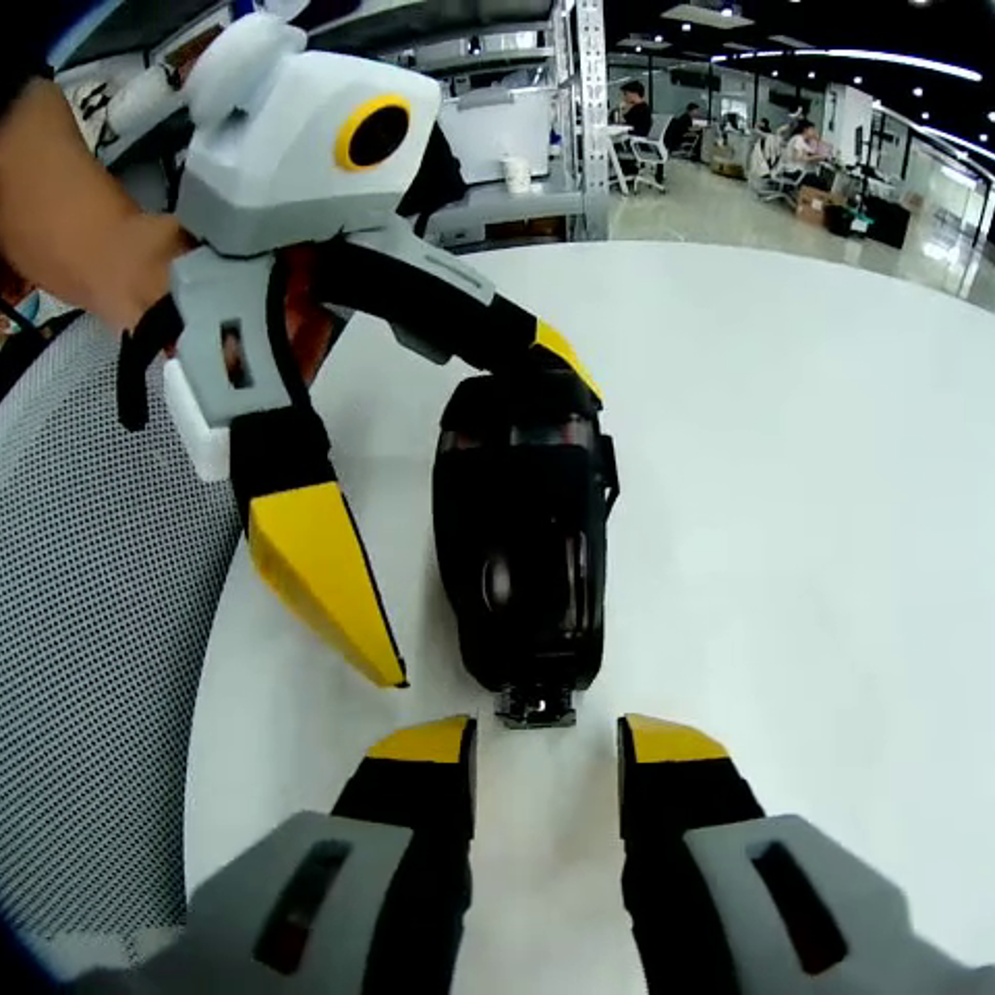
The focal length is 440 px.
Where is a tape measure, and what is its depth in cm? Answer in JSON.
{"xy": [523, 517], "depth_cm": 11.1}
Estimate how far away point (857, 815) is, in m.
0.102
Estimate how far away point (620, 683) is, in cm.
14.7
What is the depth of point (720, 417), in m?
0.227
